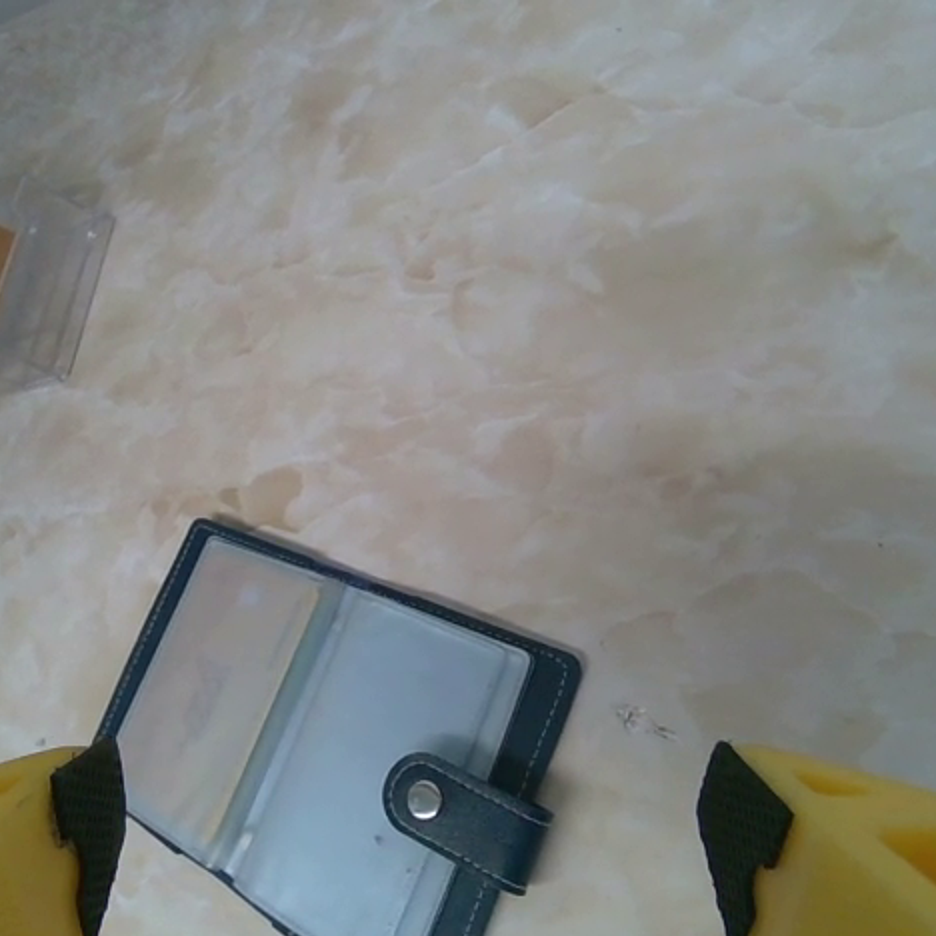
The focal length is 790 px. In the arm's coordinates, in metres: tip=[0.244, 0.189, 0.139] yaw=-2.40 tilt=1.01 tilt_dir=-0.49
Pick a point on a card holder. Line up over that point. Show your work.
Card holder: at (339, 741)
Spot straight below the gripper: (653, 839)
Offset right in the image ≈ -0.086 m
Offset up in the image ≈ 0.030 m
Image right, in the arm's axes = (cos(yaw), sin(yaw)) = (cos(-2.40), sin(-2.40)) = (-0.737, -0.675)
Image up, in the arm's axes = (-sin(yaw), cos(yaw)) = (0.675, -0.737)
Move = offset right · image right + offset up · image up = -0.086 · (-0.737, -0.675) + 0.030 · (0.675, -0.737) = (0.084, 0.036) m
New position = tip + move = (0.244, 0.189) + (0.084, 0.036) = (0.328, 0.225) m
Distance to move = √(0.084² + 0.036²) = 0.091 m
Already lined up (within 0.02 m)? 0.091 ≥ 0.02, so no
